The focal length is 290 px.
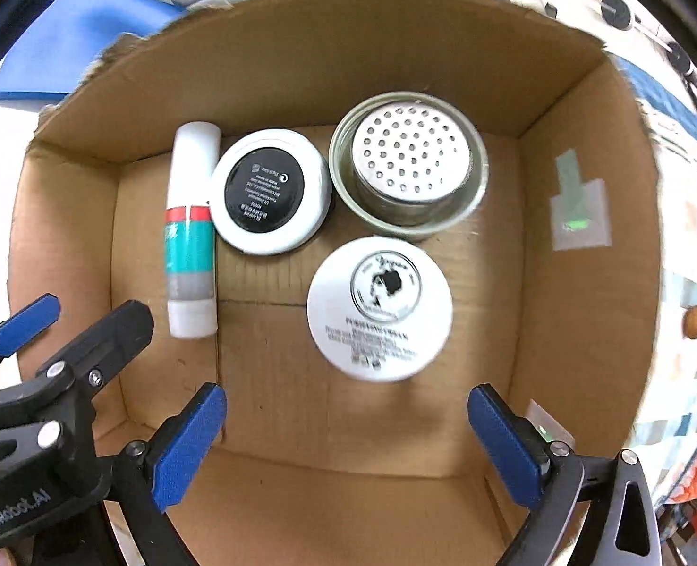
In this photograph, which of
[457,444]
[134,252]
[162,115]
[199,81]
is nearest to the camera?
[199,81]

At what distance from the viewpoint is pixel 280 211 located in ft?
0.498

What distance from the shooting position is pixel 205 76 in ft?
0.335

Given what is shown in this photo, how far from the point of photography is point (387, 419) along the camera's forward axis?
0.175 meters

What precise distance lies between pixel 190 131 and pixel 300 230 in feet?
0.334

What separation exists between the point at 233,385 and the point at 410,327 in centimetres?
13.4

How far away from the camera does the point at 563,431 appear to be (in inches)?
3.66

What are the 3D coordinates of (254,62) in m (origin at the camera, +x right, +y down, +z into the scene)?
(-0.042, -0.101, 0.099)

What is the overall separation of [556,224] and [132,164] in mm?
307

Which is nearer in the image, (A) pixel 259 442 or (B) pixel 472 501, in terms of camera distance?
(B) pixel 472 501

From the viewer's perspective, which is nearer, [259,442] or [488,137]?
[488,137]

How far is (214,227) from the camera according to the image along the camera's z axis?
167 millimetres

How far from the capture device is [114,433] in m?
0.172

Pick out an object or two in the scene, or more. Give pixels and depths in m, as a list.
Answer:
- cream jar (381,308): 0.133 m

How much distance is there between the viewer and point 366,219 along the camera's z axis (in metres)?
0.122

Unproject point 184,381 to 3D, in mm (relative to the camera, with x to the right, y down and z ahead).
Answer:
(-128, 75, 192)

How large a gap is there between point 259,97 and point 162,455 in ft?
0.539

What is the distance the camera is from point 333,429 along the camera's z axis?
18.0cm
